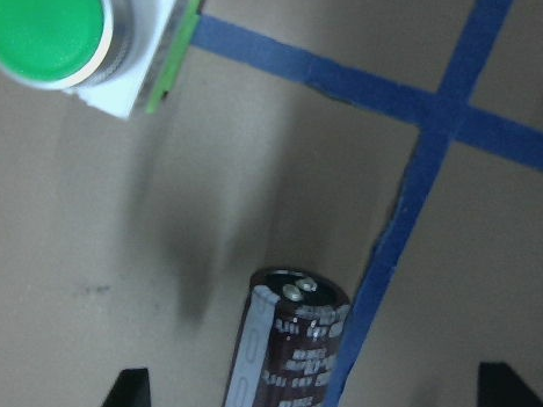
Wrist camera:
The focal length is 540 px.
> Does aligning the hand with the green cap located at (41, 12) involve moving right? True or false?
False
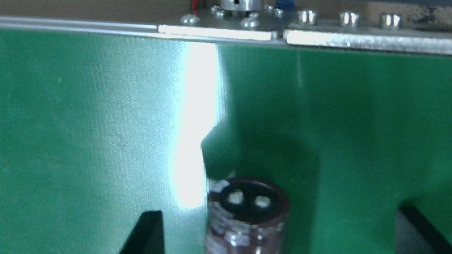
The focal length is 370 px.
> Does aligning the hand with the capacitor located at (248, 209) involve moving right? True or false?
False
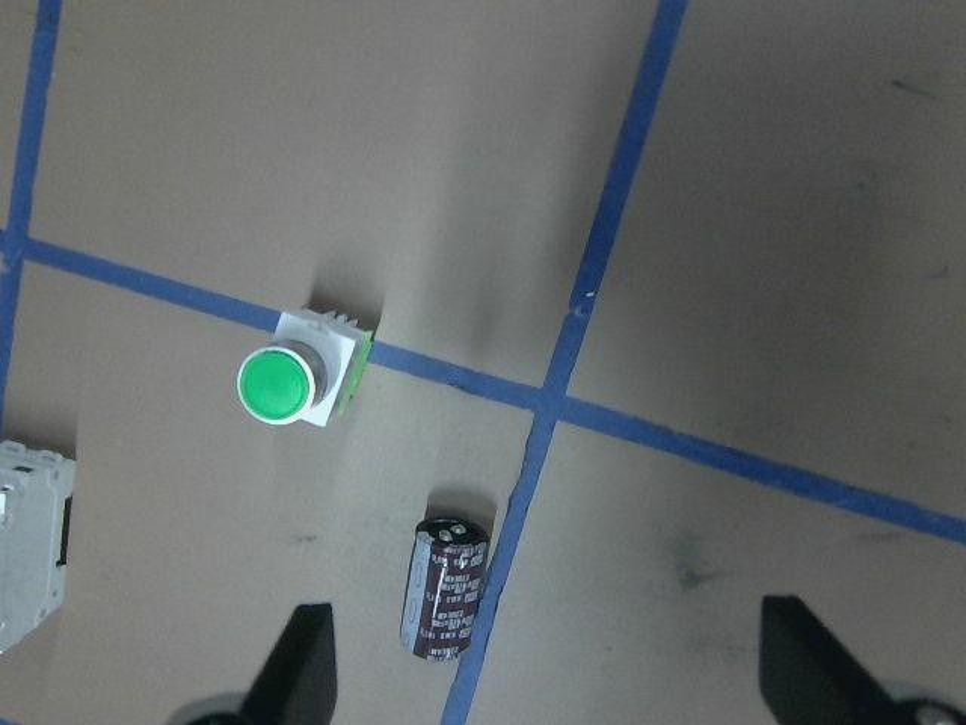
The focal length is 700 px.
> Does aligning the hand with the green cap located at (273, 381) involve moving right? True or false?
False
